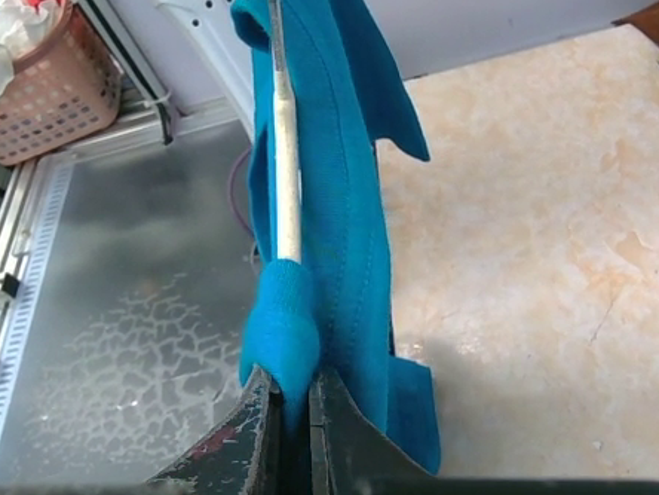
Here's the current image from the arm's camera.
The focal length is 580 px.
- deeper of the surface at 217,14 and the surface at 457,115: The surface at 457,115.
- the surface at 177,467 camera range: 3.0 inches.
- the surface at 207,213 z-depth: 30.6 inches.
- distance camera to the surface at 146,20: 31.1 inches.
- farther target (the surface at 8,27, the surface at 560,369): The surface at 8,27.
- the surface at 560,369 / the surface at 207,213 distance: 18.7 inches.
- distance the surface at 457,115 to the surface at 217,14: 14.5 inches.
